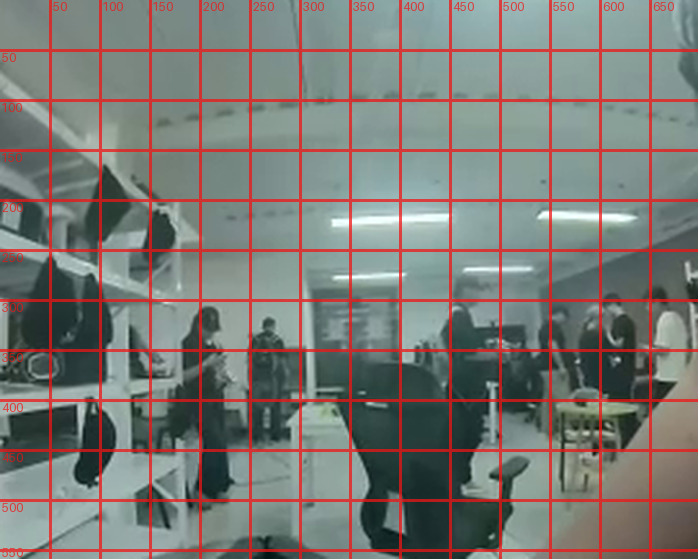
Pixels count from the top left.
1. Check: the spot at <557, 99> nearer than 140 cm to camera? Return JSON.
{"answer": false}
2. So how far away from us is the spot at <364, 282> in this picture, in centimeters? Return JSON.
{"answer_cm": 515}
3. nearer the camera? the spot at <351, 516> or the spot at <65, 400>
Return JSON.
{"answer": "spot at <65, 400>"}
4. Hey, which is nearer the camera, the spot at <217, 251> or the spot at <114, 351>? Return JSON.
{"answer": "spot at <114, 351>"}
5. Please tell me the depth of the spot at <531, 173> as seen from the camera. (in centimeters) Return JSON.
{"answer_cm": 402}
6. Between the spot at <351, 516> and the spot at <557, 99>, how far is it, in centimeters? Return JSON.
{"answer_cm": 344}
